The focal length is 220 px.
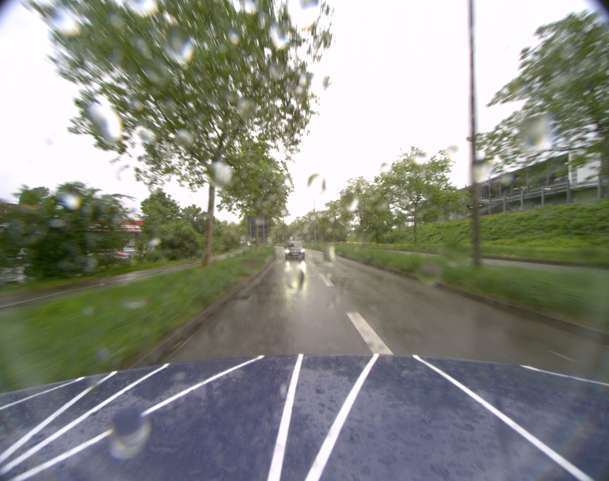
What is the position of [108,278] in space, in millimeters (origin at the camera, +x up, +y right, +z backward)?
(-1977, -10269, -11499)

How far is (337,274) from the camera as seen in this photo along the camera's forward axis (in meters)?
10.2

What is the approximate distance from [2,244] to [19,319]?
7.55 metres

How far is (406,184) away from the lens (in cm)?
2886

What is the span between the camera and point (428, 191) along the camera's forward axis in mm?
23402

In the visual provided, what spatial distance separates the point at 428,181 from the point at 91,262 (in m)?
28.9

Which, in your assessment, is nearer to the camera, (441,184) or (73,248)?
(73,248)

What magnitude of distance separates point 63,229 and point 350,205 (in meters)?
36.3

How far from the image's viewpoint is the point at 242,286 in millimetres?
7890

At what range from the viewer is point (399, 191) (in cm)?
2475

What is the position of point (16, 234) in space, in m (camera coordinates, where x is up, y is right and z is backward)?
(0.26, -11.57, -8.80)

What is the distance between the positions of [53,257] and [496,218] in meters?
53.3

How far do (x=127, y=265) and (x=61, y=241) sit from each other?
4.72 m

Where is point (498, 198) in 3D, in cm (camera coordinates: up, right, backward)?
(1278, 5863, -6858)

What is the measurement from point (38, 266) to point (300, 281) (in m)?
12.5

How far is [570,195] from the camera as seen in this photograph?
5533 centimetres

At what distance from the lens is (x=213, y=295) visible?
4.90 metres

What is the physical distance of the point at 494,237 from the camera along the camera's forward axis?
33887mm

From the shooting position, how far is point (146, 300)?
521 centimetres

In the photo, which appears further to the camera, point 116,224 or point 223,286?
point 116,224

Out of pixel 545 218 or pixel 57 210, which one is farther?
pixel 545 218

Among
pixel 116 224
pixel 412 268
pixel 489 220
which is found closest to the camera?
pixel 412 268

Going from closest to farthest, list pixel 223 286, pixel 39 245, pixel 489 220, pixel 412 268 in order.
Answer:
pixel 223 286
pixel 412 268
pixel 39 245
pixel 489 220
